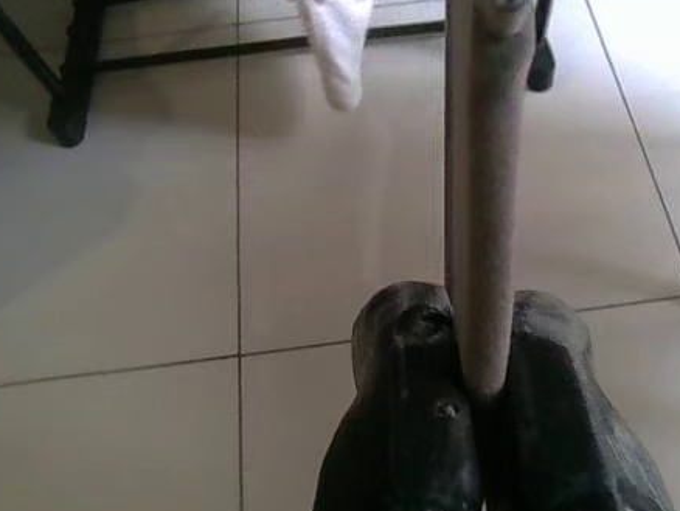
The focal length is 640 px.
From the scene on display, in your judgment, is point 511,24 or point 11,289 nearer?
point 511,24

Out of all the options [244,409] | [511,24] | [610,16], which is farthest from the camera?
[610,16]

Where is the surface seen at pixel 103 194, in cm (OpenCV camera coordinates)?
(-31.3, -8.0, 86.9)

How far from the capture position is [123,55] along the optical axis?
95.3 cm

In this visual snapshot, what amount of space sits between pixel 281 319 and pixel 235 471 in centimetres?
17.5

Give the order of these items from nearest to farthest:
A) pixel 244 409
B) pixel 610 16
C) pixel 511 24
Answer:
pixel 511 24, pixel 244 409, pixel 610 16

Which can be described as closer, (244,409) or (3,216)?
(244,409)

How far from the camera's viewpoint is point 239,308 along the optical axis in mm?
765

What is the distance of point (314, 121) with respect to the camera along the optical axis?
86.0 cm

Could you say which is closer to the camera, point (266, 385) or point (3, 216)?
point (266, 385)

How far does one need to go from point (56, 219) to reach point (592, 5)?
806mm

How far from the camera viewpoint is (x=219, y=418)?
708 mm

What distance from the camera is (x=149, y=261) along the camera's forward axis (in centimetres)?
81.7

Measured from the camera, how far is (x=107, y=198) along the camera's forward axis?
0.866 metres

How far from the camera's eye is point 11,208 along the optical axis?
88.8cm

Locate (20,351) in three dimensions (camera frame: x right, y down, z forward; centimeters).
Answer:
(-38.8, 11.8, 80.6)

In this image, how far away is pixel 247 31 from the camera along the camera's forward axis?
0.935m

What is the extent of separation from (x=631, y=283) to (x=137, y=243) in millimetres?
611

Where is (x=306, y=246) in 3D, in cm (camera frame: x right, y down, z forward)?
(-4.0, -1.1, 78.4)

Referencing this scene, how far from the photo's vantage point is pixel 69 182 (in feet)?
2.909

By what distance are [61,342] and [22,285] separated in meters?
0.106

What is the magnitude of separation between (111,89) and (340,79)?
16.89 inches

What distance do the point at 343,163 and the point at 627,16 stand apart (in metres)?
0.467
